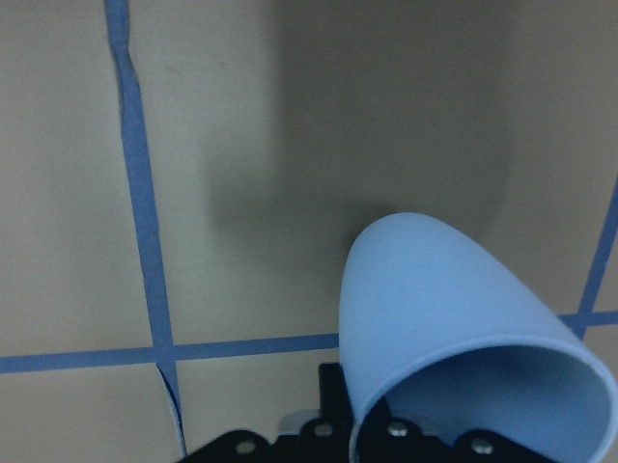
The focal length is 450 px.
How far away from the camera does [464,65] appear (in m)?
0.21

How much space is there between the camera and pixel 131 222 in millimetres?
218

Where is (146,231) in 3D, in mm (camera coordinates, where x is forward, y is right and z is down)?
(220, -81, -1)

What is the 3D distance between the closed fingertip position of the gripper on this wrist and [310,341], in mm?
98

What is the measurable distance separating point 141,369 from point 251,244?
0.323ft

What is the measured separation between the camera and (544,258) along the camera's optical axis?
0.26 m

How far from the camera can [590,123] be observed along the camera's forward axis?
0.23m

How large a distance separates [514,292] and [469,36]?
121 millimetres

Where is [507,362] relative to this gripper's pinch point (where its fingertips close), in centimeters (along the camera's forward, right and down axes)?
(0.9, 6.1, -0.9)

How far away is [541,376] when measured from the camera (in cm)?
15.7

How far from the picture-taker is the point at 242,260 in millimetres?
233

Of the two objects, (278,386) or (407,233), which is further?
(278,386)

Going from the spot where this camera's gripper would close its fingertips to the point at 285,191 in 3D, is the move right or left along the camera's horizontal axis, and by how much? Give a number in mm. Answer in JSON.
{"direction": "left", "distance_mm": 25}

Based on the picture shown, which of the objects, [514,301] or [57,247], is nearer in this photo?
[514,301]

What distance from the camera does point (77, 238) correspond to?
0.713 ft

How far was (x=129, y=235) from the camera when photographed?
0.22 meters

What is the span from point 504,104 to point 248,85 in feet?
0.40

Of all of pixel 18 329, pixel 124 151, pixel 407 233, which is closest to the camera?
pixel 407 233

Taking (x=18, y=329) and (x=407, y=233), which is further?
(x=18, y=329)

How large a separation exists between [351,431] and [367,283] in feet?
0.18

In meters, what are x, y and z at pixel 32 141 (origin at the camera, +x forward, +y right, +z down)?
(0.197, -0.123, -0.041)

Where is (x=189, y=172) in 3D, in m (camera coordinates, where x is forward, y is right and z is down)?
(0.212, -0.058, -0.029)

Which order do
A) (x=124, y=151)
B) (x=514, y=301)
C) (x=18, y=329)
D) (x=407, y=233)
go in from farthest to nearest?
(x=18, y=329) → (x=124, y=151) → (x=407, y=233) → (x=514, y=301)

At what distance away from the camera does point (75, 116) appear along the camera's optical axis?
196 millimetres

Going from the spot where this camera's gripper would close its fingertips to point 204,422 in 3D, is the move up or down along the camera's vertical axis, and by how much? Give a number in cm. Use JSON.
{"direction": "down", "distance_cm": 5.7}
